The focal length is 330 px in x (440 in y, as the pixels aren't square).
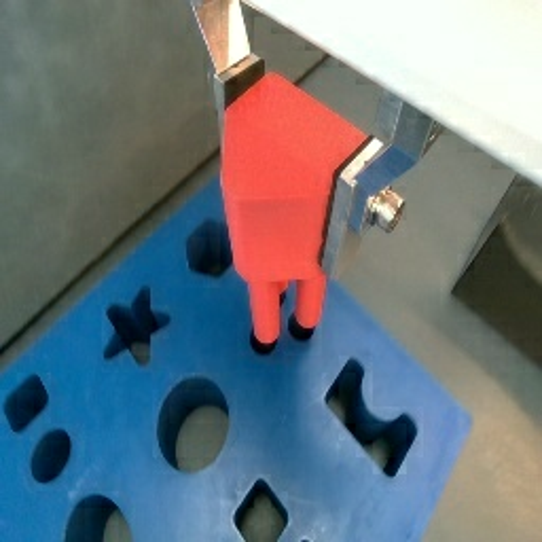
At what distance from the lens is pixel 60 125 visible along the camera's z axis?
27.5 centimetres

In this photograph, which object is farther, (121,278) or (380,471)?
(121,278)

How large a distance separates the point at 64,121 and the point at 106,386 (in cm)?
18.0

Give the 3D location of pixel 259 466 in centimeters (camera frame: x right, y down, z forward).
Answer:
(-0.3, 8.2, 18.6)

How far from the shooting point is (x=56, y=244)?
11.07 inches

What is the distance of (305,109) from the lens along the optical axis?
0.442 ft

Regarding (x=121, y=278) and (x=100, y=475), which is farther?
(x=121, y=278)

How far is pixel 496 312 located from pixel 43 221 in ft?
1.24

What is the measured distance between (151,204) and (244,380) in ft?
0.63

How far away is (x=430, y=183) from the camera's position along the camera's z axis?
1.135 ft

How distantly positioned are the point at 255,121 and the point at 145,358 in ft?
0.59

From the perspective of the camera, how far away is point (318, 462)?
0.19m

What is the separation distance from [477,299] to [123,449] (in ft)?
0.91

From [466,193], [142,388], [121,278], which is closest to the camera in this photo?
[142,388]

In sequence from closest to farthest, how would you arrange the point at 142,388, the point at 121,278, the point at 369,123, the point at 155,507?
the point at 155,507
the point at 142,388
the point at 121,278
the point at 369,123

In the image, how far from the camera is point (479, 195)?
33.8 centimetres

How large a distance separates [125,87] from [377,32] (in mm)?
293

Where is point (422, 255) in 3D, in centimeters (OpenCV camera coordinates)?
(14.7, -1.3, 30.7)

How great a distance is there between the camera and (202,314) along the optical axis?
226mm

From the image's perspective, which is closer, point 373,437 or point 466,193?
point 373,437

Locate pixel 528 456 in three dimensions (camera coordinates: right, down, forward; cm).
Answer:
(18.8, 9.8, 23.4)

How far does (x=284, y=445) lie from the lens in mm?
191

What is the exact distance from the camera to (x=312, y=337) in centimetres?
21.9
